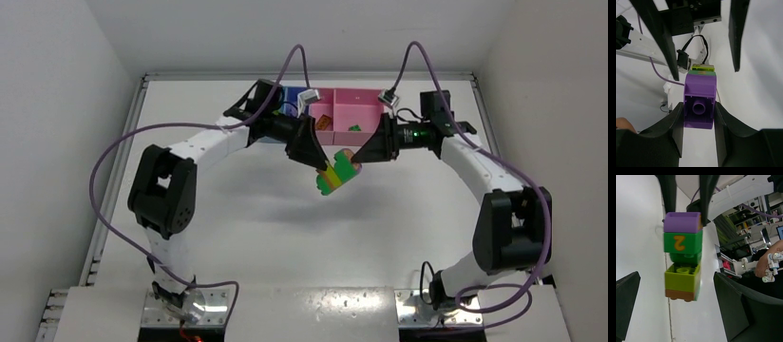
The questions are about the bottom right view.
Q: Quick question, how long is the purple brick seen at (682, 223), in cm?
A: 3.3 cm
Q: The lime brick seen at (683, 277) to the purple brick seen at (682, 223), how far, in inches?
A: 2.0 in
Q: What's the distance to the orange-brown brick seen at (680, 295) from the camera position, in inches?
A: 5.5 in
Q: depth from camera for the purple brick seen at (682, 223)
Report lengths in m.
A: 0.124 m
